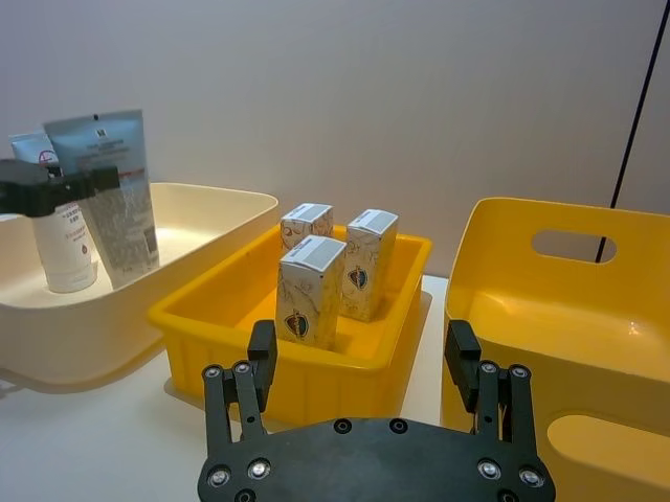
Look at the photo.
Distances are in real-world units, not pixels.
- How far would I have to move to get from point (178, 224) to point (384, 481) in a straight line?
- roughly 604 millimetres
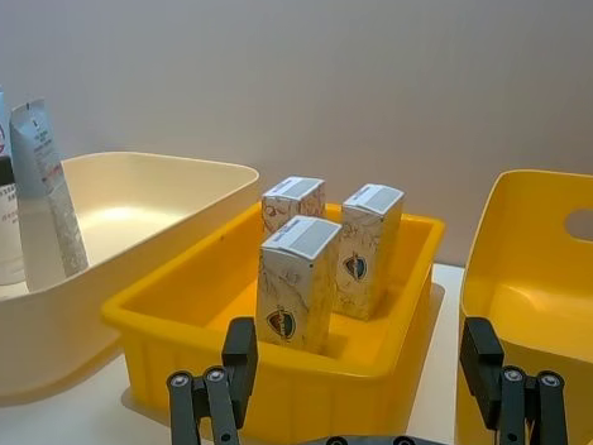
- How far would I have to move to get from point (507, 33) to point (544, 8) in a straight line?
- roughly 34 millimetres
